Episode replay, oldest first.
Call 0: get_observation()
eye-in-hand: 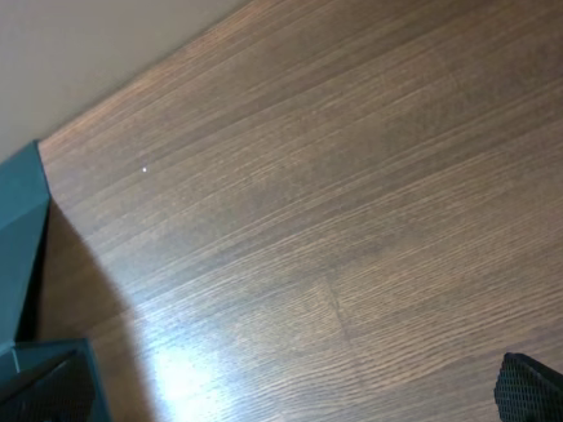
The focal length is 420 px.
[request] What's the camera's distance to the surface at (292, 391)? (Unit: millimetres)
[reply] 344 millimeters
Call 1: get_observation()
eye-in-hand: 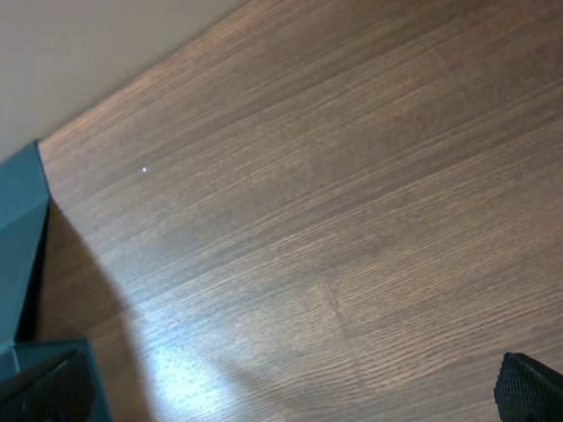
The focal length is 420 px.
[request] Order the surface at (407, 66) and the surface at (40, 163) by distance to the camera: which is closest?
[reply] The surface at (407, 66)
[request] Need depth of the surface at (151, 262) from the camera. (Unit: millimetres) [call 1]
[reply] 415 millimeters
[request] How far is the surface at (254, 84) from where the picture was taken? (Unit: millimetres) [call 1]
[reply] 413 millimeters
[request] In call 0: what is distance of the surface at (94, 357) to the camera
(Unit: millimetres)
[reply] 416 millimeters
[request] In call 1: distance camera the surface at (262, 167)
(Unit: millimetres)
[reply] 392 millimeters
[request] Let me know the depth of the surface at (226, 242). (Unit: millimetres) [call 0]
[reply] 391 millimeters
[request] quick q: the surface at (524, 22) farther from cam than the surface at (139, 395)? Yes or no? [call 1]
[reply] No
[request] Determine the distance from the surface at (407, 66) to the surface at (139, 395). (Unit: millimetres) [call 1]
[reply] 386 millimeters
